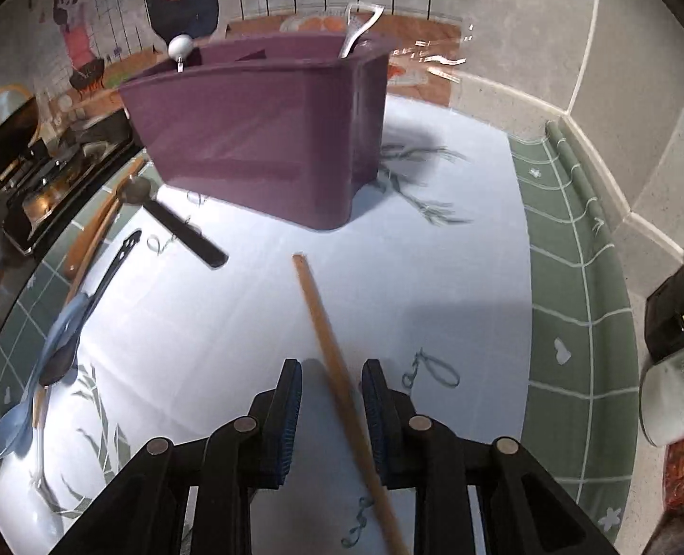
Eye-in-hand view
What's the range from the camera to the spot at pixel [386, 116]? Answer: Around 279 mm.
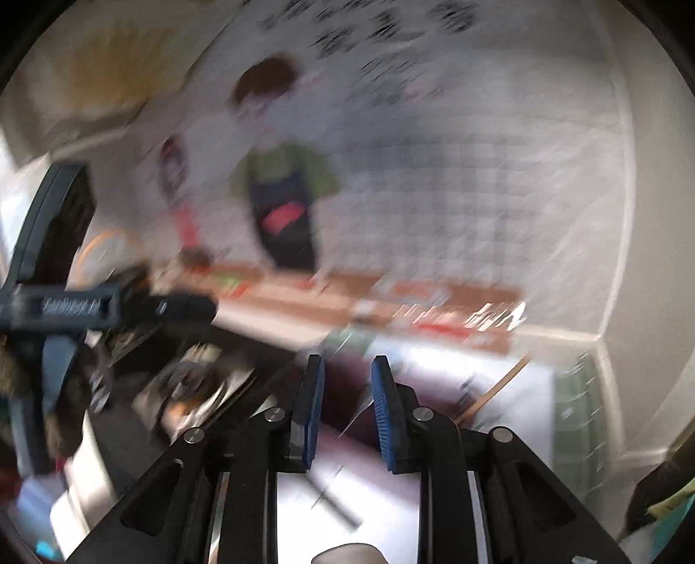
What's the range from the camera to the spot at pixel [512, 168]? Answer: Around 245 mm.
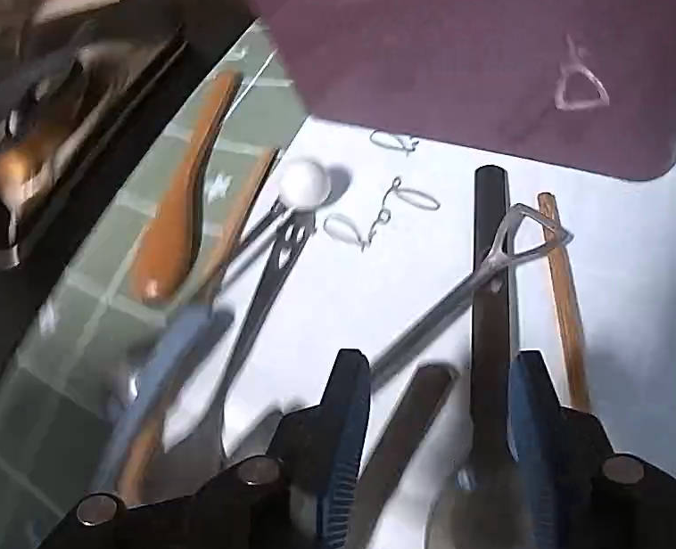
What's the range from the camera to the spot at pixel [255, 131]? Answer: Around 275 mm.
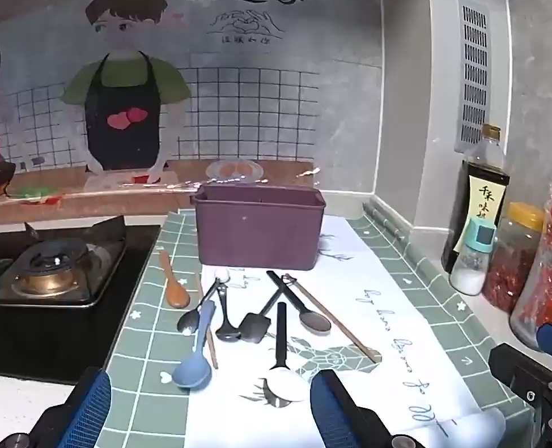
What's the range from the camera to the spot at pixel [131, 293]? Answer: Around 429 mm.
